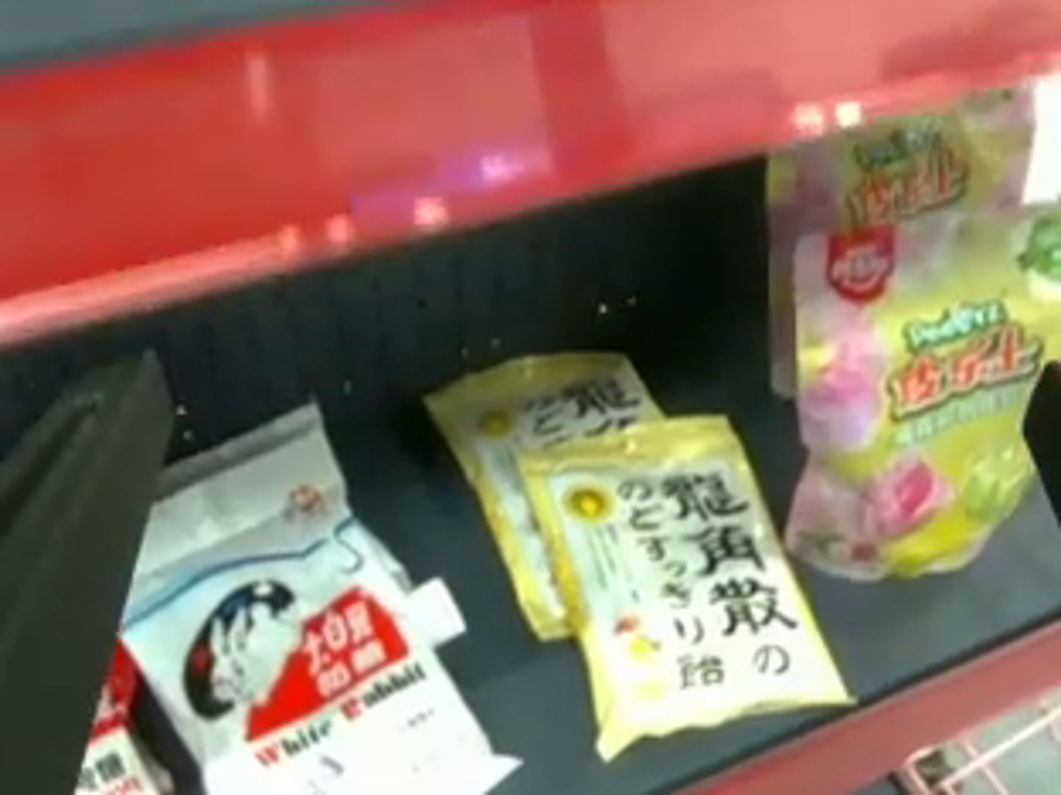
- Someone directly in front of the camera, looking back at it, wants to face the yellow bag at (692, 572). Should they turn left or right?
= left
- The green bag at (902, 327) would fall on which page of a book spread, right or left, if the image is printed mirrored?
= left
